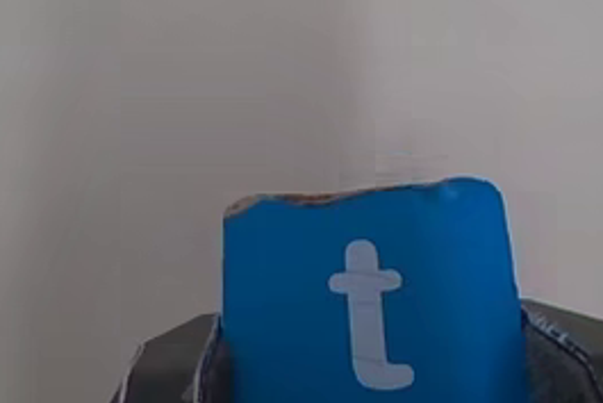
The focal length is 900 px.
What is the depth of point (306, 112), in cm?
13.4
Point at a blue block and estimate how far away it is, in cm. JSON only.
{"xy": [369, 310], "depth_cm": 9.4}
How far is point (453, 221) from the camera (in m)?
0.098
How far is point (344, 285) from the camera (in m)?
0.096
